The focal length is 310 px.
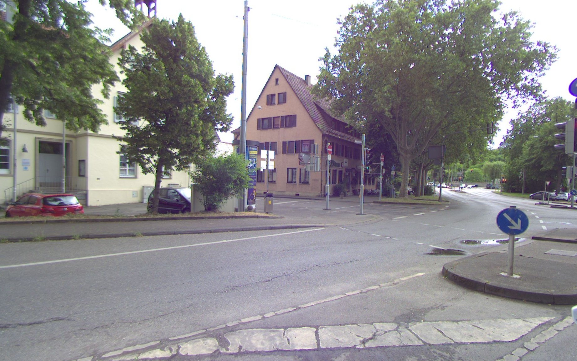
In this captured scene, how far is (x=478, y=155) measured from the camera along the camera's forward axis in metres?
52.1

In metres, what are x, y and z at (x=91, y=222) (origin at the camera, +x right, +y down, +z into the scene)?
(-5.60, 1.16, 8.75)

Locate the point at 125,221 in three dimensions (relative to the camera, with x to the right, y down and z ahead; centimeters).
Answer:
(-490, 119, 922)

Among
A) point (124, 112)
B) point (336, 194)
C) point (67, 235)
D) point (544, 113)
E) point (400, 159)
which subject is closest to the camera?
point (67, 235)

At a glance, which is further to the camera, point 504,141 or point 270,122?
point 504,141

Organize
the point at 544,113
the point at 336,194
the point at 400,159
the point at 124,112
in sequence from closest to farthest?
the point at 124,112 → the point at 400,159 → the point at 336,194 → the point at 544,113

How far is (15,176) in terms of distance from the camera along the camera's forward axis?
19.5 metres

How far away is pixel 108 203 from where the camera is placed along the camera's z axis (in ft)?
68.7

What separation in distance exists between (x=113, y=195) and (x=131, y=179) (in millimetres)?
1629

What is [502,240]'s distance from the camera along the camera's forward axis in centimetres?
879

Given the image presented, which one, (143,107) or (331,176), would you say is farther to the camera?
(331,176)

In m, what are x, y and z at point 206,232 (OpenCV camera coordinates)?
(-2.30, 1.41, 8.65)

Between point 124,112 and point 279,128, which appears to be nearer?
point 124,112

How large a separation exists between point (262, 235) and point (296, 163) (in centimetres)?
2566

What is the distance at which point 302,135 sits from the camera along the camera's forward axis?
3357 cm

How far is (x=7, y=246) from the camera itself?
6.44 m

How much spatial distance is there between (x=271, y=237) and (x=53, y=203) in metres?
9.60

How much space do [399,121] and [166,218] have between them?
26970mm

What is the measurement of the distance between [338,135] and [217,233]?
28.3 meters

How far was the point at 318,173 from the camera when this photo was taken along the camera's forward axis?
32481 millimetres

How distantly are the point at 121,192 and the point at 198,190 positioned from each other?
37.7 feet

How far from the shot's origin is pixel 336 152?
35.9 m

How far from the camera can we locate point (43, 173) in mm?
21258
